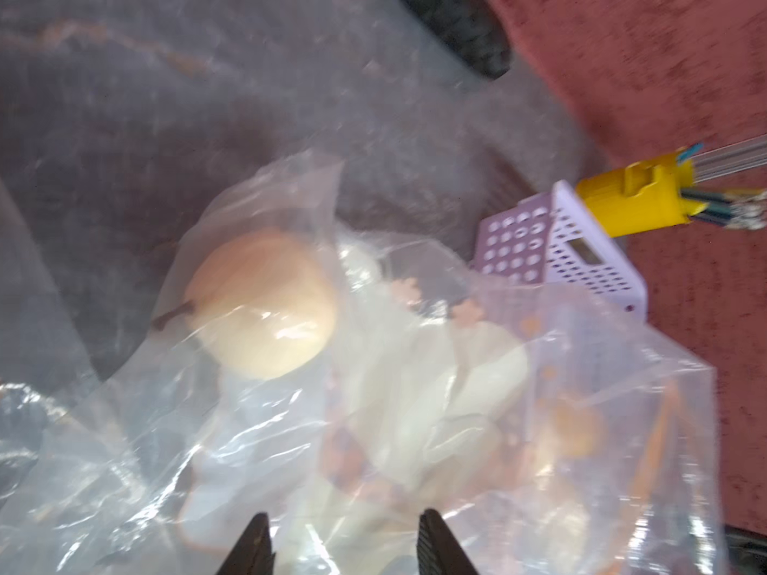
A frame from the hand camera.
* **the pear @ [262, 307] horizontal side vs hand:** left
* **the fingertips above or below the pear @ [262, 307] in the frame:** below
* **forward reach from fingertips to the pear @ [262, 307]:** 8.8 centimetres
